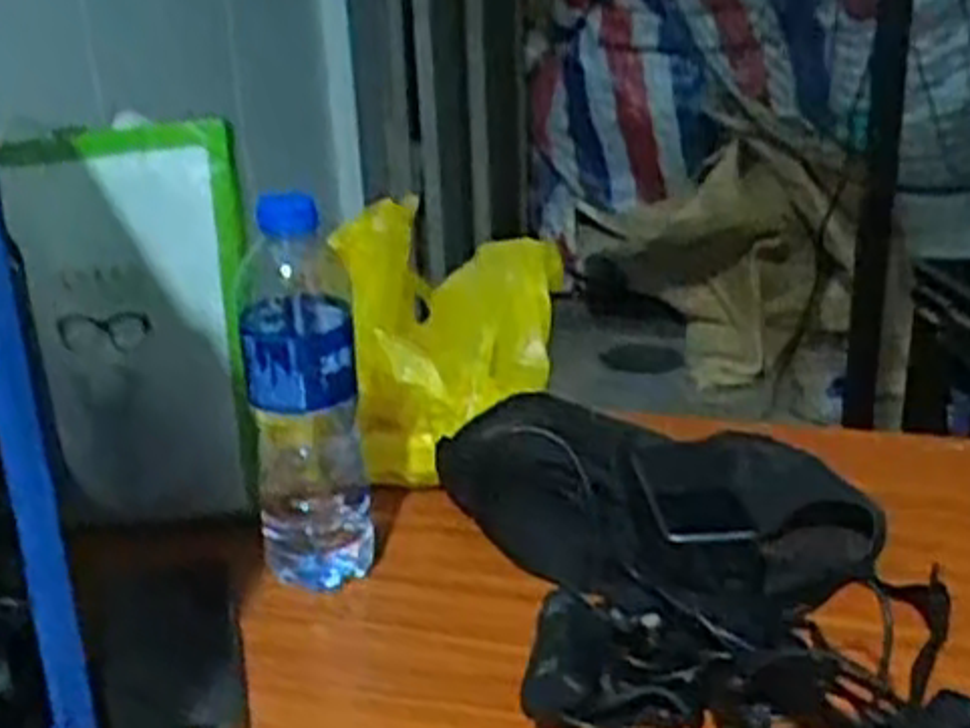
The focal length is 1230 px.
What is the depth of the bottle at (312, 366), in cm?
69.5
